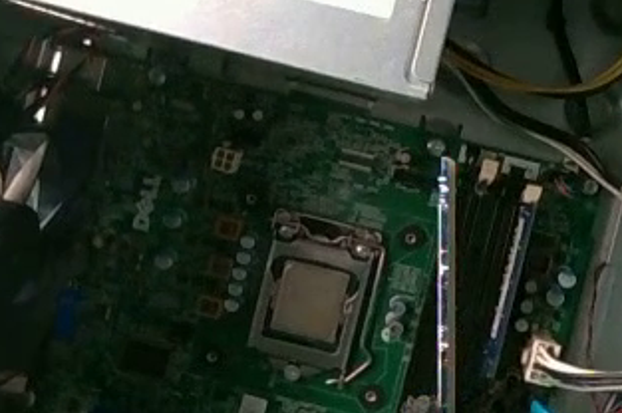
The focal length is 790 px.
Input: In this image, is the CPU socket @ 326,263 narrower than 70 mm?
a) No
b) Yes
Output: b
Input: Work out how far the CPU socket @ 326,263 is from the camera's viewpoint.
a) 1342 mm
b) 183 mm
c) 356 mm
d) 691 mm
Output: c
